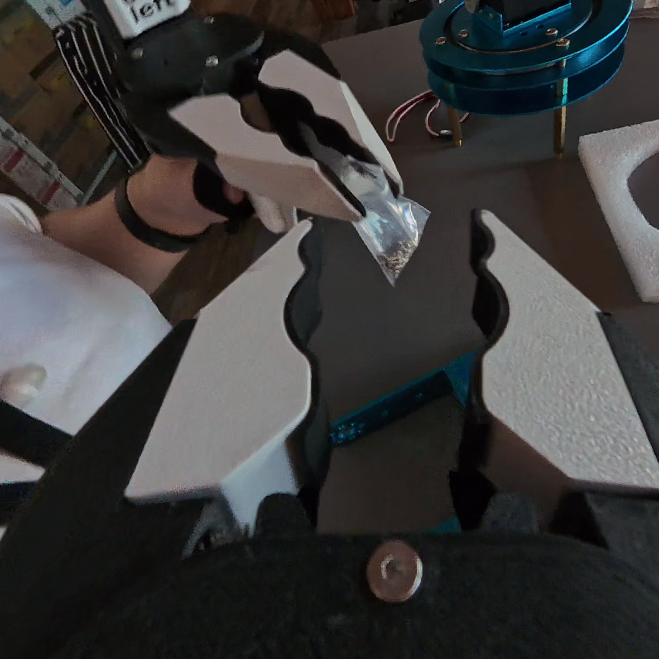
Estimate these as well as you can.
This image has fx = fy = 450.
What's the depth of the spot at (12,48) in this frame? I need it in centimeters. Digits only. 242.0
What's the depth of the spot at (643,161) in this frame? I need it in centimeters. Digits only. 23.0
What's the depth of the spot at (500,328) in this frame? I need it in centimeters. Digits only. 8.7
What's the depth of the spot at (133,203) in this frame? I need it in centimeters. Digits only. 30.5
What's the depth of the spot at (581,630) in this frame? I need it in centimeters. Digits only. 4.8
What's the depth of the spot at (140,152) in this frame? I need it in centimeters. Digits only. 174.9
